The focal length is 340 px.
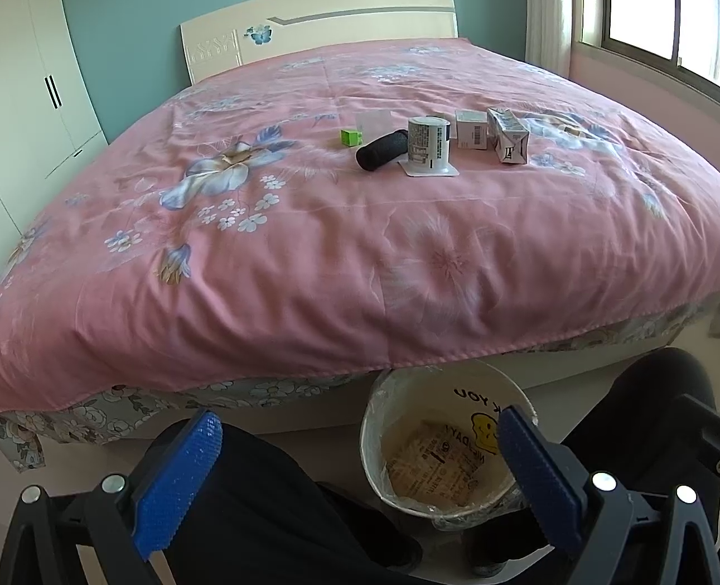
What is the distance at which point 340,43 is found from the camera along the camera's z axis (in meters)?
1.77

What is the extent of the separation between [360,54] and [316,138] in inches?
50.25

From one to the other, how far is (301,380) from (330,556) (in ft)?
0.82

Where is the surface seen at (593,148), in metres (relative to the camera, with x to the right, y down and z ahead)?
(0.390, -0.251, 0.439)

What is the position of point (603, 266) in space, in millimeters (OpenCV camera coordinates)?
(280, -35, 322)

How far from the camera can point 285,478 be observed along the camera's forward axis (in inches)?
11.60

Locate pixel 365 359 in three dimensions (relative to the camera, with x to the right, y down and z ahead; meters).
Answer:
(0.005, 0.071, 0.360)

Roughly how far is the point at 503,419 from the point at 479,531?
60.7 cm

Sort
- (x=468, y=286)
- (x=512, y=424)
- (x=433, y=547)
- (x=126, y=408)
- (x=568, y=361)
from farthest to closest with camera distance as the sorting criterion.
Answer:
(x=568, y=361), (x=433, y=547), (x=126, y=408), (x=468, y=286), (x=512, y=424)

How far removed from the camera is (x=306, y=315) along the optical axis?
12.65 inches

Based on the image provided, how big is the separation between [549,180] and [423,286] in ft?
0.71

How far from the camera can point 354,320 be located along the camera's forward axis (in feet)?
1.07

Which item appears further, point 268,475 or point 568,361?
point 568,361

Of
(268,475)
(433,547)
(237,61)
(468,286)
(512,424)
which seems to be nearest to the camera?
(512,424)

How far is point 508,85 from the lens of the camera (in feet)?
2.48

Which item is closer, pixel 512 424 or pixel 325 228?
pixel 512 424

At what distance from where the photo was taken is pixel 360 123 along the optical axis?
1.642 feet

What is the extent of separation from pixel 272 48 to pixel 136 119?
1.17 m

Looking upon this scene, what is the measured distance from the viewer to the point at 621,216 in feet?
1.07

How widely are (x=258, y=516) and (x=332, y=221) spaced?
0.28 m

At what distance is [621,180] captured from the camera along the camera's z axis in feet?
1.20

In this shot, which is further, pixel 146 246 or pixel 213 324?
pixel 146 246

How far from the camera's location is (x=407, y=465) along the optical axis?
0.64 meters
